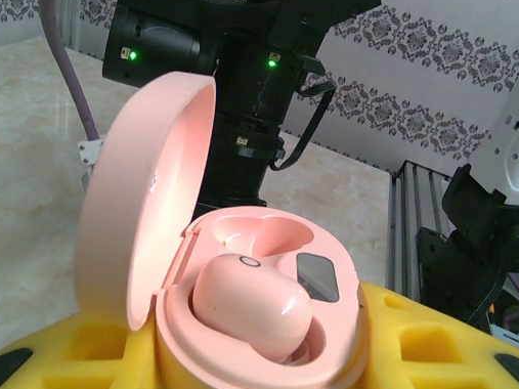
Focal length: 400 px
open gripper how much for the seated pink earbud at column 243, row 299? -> 1.3 centimeters
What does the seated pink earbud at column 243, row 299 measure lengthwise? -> 2.1 centimeters
